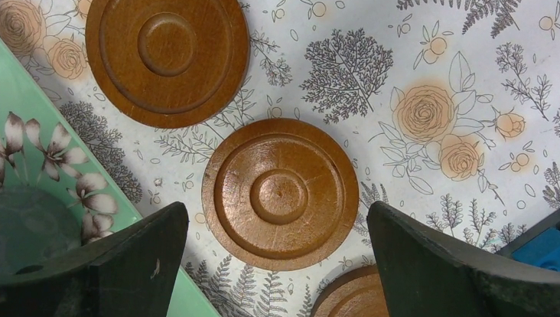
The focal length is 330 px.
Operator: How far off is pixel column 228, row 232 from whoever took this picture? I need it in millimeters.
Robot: Close to 238 mm.
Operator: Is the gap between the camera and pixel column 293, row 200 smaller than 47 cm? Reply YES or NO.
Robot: YES
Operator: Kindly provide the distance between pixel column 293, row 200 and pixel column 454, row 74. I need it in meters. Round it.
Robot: About 0.14 m, straight-line.
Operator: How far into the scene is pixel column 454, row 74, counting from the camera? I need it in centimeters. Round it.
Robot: About 22 cm from the camera.
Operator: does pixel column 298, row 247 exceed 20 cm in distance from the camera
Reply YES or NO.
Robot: YES
